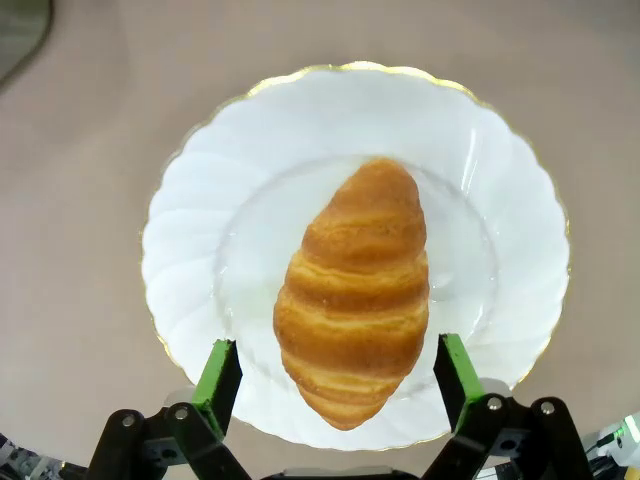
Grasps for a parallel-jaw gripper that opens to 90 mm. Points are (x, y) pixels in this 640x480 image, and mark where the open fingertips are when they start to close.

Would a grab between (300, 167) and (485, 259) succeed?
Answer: No

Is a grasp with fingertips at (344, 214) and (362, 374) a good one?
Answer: No

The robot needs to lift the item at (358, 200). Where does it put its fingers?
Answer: [[256, 284], [435, 338]]

